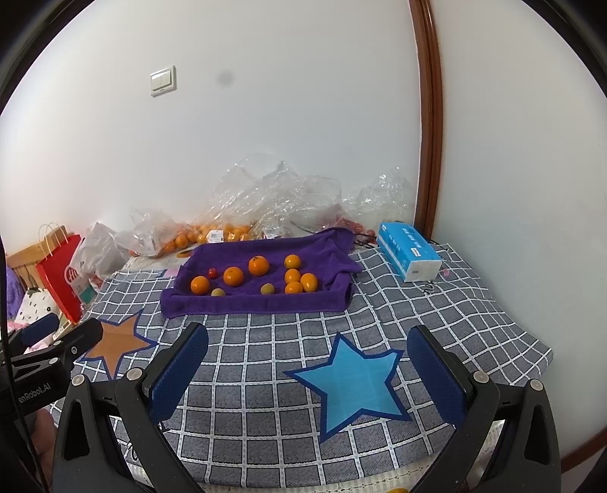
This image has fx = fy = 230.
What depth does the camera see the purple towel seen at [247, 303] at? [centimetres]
About 39.1 centimetres from the camera.

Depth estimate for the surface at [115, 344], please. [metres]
Around 0.310 metres.

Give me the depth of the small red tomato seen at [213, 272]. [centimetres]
Around 47.9 centimetres.

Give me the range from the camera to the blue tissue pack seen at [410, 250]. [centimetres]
I'd estimate 43.8 centimetres.

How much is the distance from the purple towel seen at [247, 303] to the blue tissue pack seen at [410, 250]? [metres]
0.328 metres

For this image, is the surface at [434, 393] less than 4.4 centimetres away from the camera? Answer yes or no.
No

